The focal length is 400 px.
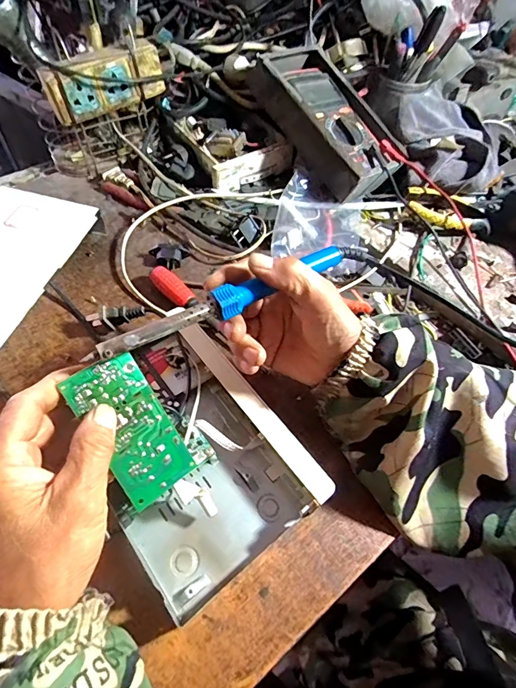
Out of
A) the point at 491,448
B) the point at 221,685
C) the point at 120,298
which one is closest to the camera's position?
the point at 221,685

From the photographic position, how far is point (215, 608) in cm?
29.1

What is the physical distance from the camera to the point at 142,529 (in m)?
0.313

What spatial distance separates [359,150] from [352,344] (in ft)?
1.088

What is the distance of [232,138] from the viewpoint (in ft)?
1.748

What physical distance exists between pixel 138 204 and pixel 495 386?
44.8 centimetres

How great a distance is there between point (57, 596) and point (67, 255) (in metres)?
0.328

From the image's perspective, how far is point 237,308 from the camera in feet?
0.923

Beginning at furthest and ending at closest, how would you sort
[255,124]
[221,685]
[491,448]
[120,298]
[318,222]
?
1. [255,124]
2. [318,222]
3. [120,298]
4. [491,448]
5. [221,685]

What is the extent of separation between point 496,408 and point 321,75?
496 millimetres

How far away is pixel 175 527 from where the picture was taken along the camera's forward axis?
0.317m

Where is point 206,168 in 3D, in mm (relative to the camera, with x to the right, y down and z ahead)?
(-72, -245, 557)

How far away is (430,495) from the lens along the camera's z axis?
32.7cm

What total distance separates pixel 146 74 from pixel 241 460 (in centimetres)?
46.0

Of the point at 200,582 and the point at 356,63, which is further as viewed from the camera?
the point at 356,63

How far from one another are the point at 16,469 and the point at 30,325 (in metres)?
0.236

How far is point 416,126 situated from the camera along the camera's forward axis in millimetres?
519

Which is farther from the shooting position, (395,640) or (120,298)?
(395,640)

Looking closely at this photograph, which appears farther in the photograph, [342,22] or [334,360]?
[342,22]

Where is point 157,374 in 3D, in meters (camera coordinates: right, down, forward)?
(-0.093, 0.029, 0.373)

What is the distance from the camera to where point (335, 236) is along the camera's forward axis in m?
0.485

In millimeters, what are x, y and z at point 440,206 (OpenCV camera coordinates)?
(234, -176, 513)

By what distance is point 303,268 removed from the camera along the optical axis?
28.1 centimetres
